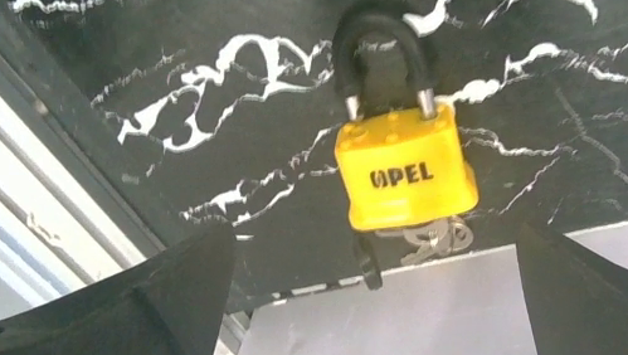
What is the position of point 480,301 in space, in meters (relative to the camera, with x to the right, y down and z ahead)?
(0.079, 0.059, 0.253)

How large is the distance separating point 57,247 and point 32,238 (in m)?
0.013

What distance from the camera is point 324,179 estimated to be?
0.237 meters

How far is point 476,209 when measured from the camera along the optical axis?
0.761 ft

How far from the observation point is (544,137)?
20.2cm

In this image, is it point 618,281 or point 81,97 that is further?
point 81,97

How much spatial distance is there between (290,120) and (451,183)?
7.0 centimetres

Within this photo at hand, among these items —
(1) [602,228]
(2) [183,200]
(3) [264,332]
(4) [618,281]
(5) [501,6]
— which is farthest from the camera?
(3) [264,332]

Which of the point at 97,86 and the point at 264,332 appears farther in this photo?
the point at 264,332

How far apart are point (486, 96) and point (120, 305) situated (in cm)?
14.7

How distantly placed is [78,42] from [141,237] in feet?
0.351

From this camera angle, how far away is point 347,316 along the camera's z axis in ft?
0.952

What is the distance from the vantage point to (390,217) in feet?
0.655

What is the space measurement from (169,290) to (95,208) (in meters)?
0.180

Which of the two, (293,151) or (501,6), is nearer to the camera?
(501,6)

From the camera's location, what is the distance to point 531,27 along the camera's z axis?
0.176 meters

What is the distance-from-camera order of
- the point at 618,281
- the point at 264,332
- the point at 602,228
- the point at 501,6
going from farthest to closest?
1. the point at 264,332
2. the point at 602,228
3. the point at 501,6
4. the point at 618,281

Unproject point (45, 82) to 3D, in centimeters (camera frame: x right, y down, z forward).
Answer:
(-10.7, -3.8, 23.2)

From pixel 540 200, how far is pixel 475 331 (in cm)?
7.1

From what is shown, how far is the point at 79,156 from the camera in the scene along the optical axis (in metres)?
0.257

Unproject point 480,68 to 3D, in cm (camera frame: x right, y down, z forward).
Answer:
(6.0, -3.9, 18.9)

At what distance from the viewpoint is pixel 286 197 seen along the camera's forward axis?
24.8cm

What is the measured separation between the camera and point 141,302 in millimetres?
103
